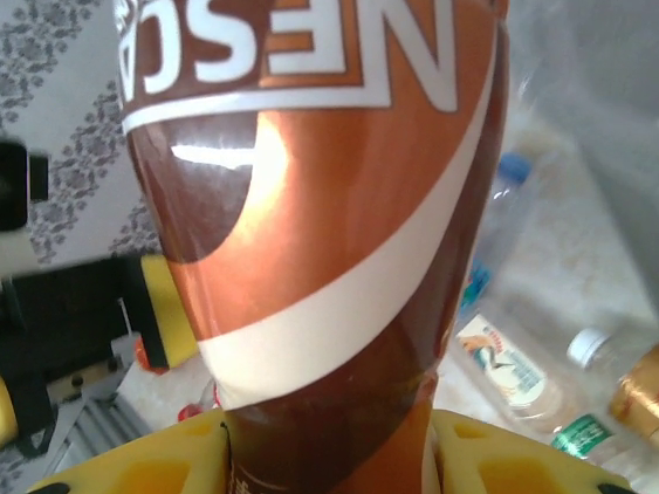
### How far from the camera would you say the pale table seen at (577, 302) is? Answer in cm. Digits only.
38.5

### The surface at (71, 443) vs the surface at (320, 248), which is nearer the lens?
surface at (320, 248)

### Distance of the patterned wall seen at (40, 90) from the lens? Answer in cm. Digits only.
64.1

